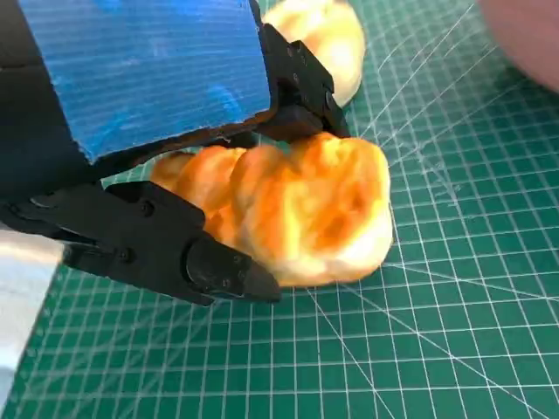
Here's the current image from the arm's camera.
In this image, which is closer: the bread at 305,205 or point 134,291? The bread at 305,205 is closer to the camera.
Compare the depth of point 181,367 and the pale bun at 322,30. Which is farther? The farther one is the pale bun at 322,30.
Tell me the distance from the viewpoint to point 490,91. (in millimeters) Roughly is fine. I'd say 190 mm.
